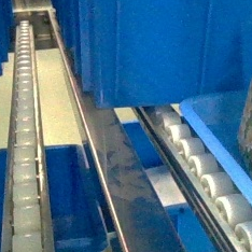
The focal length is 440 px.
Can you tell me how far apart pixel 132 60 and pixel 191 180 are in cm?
14.5

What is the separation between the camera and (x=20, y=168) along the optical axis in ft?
1.409

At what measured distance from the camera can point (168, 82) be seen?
487mm

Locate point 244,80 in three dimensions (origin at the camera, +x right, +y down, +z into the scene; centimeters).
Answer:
(13.9, -5.4, 50.7)

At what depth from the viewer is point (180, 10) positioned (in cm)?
45.2

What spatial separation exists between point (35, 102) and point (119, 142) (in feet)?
0.737

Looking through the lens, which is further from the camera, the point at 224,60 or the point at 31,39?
the point at 31,39

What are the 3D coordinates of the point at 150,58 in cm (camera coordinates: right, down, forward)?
(2.7, -7.3, 46.9)

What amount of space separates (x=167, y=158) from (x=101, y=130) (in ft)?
0.280

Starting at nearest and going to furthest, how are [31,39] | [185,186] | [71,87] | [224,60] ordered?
[185,186] → [224,60] → [71,87] → [31,39]

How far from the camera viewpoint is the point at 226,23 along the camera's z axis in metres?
0.471

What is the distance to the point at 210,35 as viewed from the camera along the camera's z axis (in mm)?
473

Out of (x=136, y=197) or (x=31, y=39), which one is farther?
(x=31, y=39)

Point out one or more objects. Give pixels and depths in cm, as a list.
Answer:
- rollers [24, 172]: 42.3 cm

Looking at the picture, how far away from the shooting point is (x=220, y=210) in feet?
1.188

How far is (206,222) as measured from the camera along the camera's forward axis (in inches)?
14.67

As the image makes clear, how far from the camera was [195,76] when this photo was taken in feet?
1.610

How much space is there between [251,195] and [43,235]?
6.40 inches
